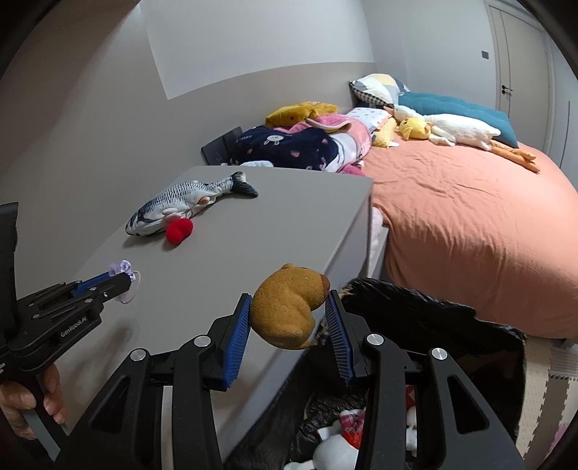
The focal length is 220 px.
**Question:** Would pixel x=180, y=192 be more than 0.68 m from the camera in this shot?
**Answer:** no

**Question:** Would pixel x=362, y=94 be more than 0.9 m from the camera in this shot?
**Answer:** yes

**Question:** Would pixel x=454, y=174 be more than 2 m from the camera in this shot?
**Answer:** no

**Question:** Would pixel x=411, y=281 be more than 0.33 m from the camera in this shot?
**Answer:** yes

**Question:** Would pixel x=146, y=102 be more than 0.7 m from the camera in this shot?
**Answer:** no

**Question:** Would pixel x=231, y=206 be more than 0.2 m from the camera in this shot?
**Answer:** yes

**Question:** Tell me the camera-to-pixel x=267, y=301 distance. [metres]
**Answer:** 0.110 m

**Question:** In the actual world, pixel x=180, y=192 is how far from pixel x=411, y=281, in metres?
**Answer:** 0.797 m

